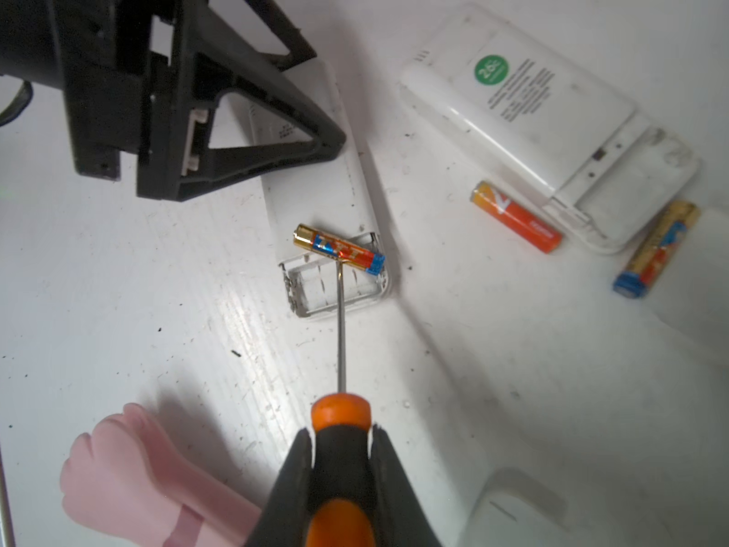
Tell me the distance from the viewpoint to point (161, 411).
A) 8.9 centimeters
B) 16.8 centimeters
Answer: B) 16.8 centimeters
ok so point (237, 342) and point (553, 422), which one is further away from the camera in this shot
A) point (237, 342)
B) point (553, 422)
Answer: A) point (237, 342)
Along the camera's optical axis, how much farther is point (16, 521) than point (533, 131)?
A) 1.3 centimeters
B) 2.1 centimeters
C) 3.4 centimeters
Answer: C) 3.4 centimeters
Straight-line distance, point (90, 44) to point (553, 422)?
A) 20.5 centimeters
B) 35.4 centimeters
Answer: A) 20.5 centimeters
